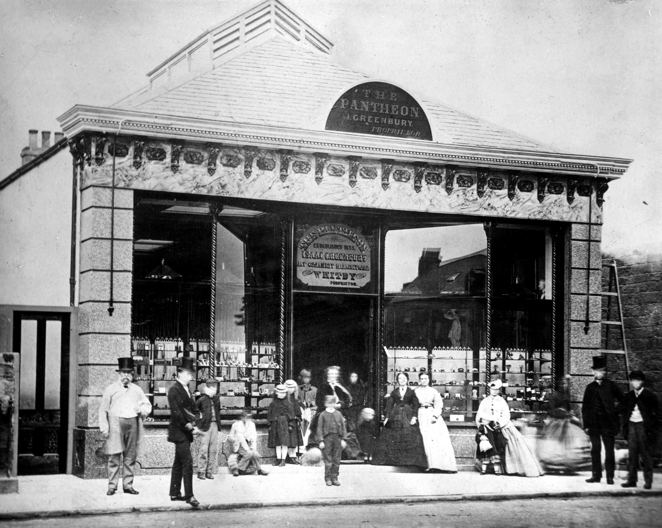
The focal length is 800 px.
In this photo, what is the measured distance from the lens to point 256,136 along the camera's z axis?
1227 cm

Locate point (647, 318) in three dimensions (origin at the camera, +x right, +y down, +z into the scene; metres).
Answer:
(5.50, 0.94, 13.87)

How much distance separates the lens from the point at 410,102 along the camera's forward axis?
43.4 ft

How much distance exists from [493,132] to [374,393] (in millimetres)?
4889

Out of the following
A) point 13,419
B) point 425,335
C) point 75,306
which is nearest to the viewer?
point 13,419

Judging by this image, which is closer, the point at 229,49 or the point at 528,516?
the point at 528,516

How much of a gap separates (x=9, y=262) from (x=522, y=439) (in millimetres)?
8109

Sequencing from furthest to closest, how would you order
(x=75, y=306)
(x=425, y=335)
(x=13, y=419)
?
(x=425, y=335) → (x=75, y=306) → (x=13, y=419)

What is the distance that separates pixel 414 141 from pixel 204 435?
5696 mm

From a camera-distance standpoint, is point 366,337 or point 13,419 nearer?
point 13,419

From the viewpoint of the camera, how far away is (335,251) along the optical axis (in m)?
13.4

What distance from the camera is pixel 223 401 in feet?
41.6

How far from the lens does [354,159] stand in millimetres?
13000

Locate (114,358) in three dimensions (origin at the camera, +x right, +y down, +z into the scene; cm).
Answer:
(-315, 138, 1159)

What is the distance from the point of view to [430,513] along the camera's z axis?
1052 centimetres

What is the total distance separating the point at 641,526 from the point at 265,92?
8327mm

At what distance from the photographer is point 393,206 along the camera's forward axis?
13.3m

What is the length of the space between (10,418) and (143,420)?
2159 mm

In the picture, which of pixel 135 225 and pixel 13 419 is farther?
pixel 135 225

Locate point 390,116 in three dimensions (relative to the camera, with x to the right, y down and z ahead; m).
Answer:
(0.98, -2.42, 13.13)

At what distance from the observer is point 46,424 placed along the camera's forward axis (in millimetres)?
11570

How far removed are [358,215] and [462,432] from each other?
4047 mm

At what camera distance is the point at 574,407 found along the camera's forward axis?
13.8 meters
